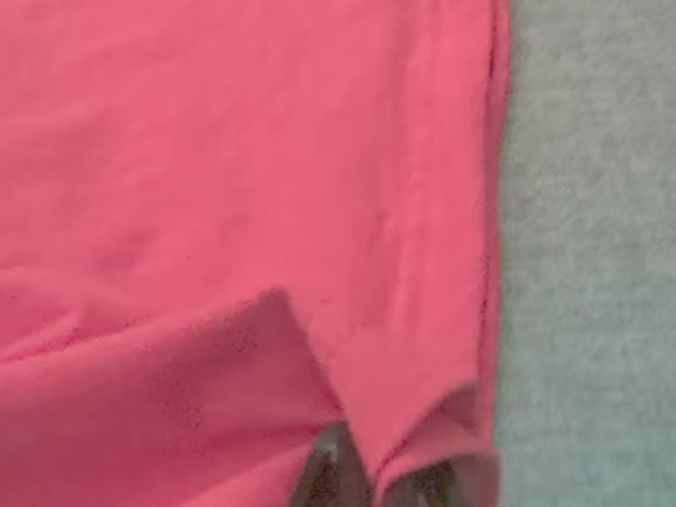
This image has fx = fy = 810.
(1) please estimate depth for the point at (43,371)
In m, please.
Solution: It's 0.129 m away.
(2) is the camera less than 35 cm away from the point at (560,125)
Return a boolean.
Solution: true
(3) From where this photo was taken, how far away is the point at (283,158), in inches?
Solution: Maybe 6.7 in.
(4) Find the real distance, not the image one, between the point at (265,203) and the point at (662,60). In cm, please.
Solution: approx 8.9 cm
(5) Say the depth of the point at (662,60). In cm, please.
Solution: Estimated at 17.6 cm.
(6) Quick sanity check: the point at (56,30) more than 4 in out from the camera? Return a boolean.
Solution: true
